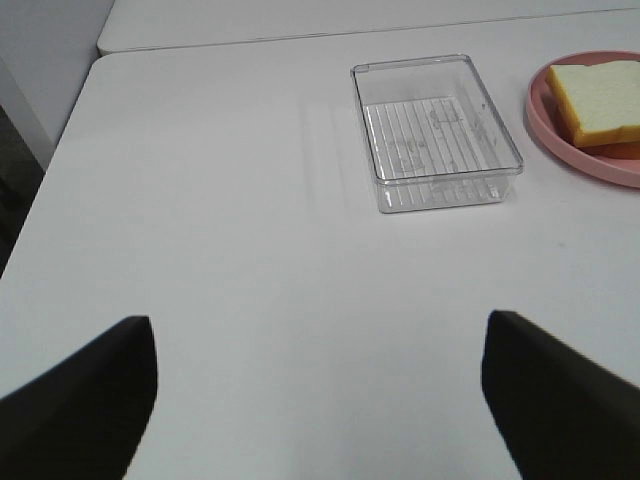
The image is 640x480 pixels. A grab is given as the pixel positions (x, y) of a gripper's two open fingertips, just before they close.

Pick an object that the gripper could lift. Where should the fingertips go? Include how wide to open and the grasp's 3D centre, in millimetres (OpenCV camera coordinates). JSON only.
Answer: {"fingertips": [[461, 139], [519, 139]], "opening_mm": 57, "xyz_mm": [177, -81, 510]}

